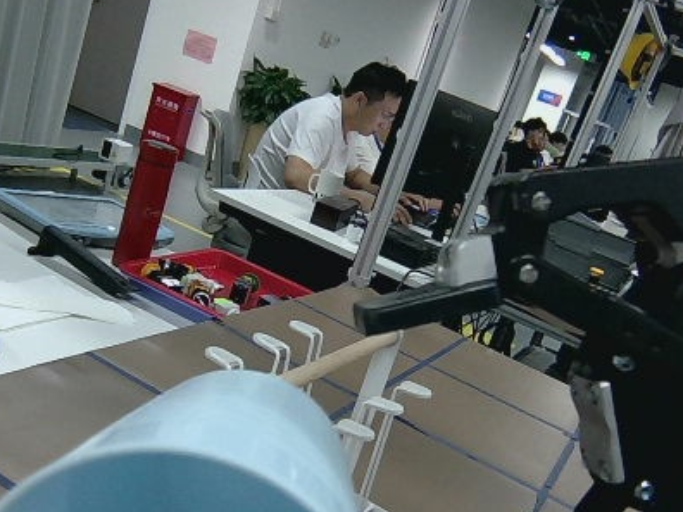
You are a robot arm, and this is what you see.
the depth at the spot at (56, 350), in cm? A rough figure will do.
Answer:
100 cm
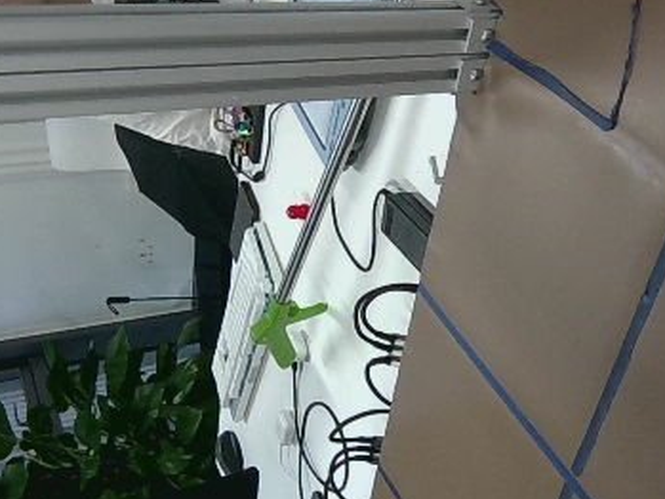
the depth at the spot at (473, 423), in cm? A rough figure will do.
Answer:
75 cm
